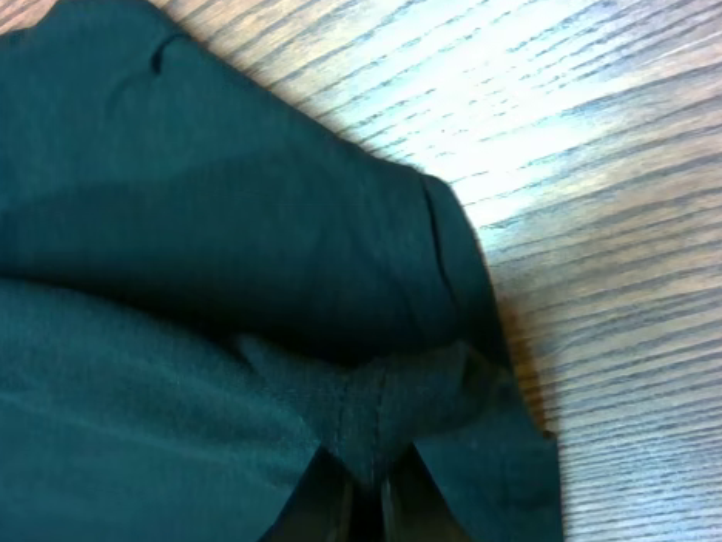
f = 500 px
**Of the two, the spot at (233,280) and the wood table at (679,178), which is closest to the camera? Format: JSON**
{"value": "wood table at (679,178)"}

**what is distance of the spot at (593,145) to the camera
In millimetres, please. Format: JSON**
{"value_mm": 158}

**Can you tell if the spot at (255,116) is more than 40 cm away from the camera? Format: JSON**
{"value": false}

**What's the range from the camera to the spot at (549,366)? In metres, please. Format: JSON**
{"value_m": 0.174}

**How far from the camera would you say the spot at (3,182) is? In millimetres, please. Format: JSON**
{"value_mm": 226}

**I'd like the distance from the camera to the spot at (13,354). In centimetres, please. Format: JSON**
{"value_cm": 23.0}

